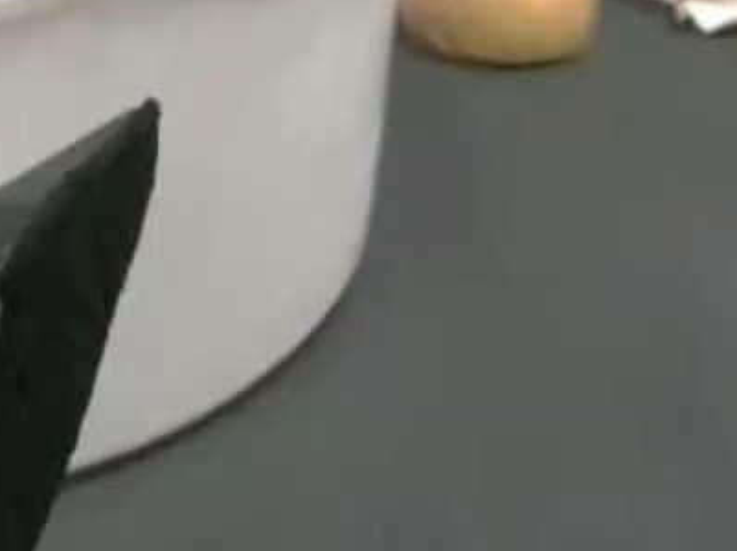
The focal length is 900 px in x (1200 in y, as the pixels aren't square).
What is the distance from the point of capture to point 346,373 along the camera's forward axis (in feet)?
0.784

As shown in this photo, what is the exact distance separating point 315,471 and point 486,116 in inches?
6.43

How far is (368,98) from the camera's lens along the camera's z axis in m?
0.235

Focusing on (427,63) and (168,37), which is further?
(427,63)

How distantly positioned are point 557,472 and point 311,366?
0.226 feet

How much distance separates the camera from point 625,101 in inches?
13.78

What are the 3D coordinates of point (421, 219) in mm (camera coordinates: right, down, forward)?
(18, -14, 293)

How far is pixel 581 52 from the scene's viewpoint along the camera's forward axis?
386 mm

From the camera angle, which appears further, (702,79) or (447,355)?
(702,79)

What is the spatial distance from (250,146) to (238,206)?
0.012 meters

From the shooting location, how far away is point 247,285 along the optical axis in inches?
8.49

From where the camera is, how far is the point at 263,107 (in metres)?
0.194

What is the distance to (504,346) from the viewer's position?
245mm

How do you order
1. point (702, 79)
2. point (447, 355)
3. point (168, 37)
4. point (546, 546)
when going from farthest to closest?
point (702, 79) → point (447, 355) → point (546, 546) → point (168, 37)

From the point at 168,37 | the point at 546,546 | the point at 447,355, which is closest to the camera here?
the point at 168,37

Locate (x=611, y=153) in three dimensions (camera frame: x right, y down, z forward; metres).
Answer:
(0.089, -0.034, 0.320)

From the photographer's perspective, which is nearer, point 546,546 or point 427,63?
point 546,546

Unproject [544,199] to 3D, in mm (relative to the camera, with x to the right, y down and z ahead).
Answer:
(60, -20, 298)

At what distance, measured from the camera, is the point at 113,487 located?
21.3 centimetres

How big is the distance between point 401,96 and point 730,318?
0.512 feet

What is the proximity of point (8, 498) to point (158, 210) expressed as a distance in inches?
3.87

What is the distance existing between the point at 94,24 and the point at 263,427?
0.305 feet

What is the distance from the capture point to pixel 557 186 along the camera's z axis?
304 mm
